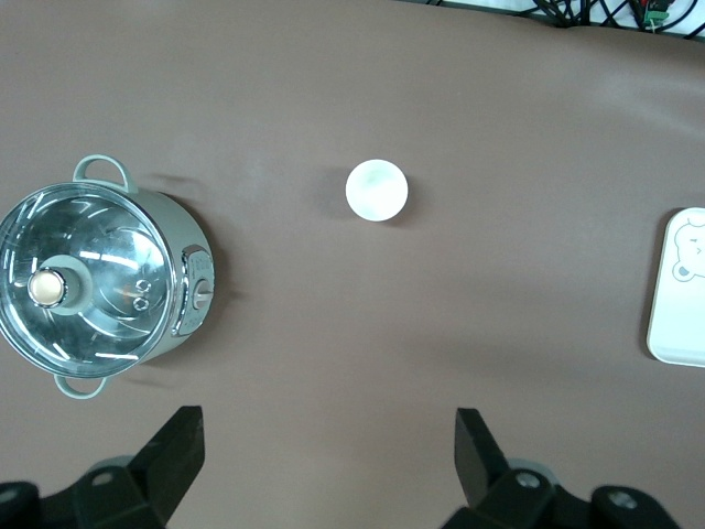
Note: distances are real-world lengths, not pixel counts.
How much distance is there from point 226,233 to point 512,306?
17.16 inches

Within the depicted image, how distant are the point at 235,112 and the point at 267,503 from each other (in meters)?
0.60

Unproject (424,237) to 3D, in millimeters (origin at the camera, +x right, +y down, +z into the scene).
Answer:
(99, -46, 620)

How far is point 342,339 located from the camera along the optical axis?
2.097 ft

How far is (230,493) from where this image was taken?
669 mm

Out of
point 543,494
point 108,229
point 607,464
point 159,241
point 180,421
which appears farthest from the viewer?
point 607,464

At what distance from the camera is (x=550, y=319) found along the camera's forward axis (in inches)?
24.33

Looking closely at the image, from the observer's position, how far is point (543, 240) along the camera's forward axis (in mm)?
610

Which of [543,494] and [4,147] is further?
[4,147]

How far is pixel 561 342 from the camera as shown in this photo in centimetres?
62.0

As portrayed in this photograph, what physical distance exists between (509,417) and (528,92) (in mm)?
470

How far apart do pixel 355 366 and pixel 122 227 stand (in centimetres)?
38.1

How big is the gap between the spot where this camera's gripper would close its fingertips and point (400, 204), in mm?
408

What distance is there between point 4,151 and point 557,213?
2.725ft

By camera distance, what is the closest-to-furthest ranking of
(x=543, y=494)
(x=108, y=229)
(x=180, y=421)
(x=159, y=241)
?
(x=543, y=494) → (x=180, y=421) → (x=159, y=241) → (x=108, y=229)

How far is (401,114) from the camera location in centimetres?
60.8

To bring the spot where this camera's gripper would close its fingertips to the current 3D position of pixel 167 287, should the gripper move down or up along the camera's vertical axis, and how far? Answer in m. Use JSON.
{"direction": "up", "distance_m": 0.041}

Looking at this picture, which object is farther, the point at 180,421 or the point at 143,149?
the point at 143,149

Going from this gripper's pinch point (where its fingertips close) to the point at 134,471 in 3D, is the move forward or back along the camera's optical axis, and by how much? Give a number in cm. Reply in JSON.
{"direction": "back", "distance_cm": 4.9}

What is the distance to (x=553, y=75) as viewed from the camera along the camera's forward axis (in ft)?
1.94

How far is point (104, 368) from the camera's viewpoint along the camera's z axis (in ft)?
1.75

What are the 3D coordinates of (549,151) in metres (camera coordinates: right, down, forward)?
(0.273, -0.166, 0.600)

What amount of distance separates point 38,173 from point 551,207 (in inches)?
30.22

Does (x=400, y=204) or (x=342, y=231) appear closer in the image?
(x=400, y=204)

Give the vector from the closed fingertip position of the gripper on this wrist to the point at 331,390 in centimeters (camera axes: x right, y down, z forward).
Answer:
(-2.8, 12.1, 48.2)

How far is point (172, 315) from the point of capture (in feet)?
1.71

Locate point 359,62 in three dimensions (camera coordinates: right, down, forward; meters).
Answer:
(0.005, -0.295, 0.606)
